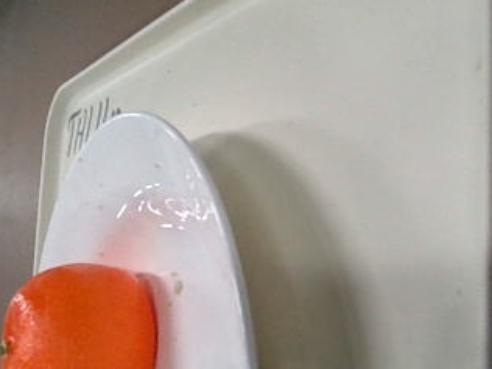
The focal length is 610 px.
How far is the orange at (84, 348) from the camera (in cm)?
23.8
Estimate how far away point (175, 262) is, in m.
0.247
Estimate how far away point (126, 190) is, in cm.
26.6
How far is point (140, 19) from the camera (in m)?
0.350
